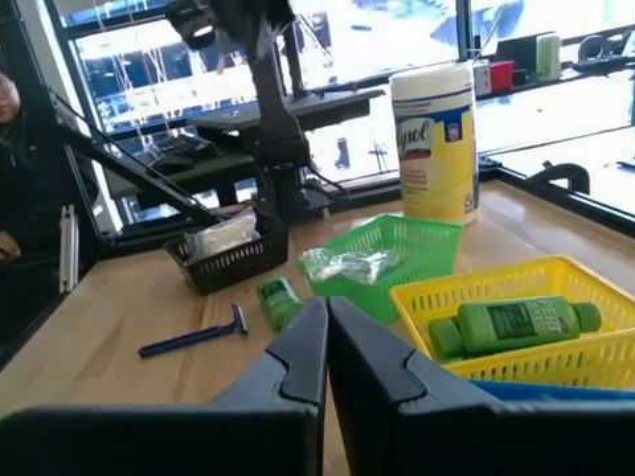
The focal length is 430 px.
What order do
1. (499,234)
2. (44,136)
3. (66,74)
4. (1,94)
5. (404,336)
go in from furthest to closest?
1. (66,74)
2. (1,94)
3. (44,136)
4. (499,234)
5. (404,336)

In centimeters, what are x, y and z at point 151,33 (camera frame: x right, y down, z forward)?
(-124.9, -153.7, 312.7)

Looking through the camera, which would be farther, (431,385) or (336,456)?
(336,456)

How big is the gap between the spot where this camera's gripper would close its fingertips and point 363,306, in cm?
30.0

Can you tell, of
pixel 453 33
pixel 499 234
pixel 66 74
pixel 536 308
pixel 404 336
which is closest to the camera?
pixel 536 308

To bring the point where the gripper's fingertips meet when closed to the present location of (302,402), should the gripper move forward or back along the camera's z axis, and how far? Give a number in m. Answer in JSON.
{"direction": "back", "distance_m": 0.052}

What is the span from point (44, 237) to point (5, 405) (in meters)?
1.142

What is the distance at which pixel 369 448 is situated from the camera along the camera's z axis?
7.1cm

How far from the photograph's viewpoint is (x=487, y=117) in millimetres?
3353

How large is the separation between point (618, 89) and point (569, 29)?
0.597m

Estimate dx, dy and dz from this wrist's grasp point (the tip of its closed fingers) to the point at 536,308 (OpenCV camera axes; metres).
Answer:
(0.160, 0.034, 0.221)

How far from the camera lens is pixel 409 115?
0.569 metres

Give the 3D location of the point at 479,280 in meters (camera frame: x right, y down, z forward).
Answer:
(0.139, 0.037, 0.379)

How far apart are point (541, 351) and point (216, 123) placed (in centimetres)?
108.0

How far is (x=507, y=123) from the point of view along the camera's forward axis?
3387mm

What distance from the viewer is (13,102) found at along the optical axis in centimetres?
127.1

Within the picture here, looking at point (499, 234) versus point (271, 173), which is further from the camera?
point (271, 173)

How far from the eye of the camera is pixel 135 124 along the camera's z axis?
10.908 ft

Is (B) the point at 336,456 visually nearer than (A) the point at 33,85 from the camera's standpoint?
Yes

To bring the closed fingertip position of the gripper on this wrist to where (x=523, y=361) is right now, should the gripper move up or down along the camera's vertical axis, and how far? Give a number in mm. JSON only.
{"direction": "down", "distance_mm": 60}

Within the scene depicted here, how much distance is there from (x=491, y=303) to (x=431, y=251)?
111 millimetres

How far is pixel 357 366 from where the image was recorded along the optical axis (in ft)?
0.246

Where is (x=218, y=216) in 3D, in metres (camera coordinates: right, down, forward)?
(-0.177, -0.039, 0.757)

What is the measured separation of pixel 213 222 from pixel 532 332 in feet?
1.815

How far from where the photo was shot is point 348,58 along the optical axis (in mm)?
3425

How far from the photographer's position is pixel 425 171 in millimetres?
587

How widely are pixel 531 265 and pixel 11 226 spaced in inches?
59.74
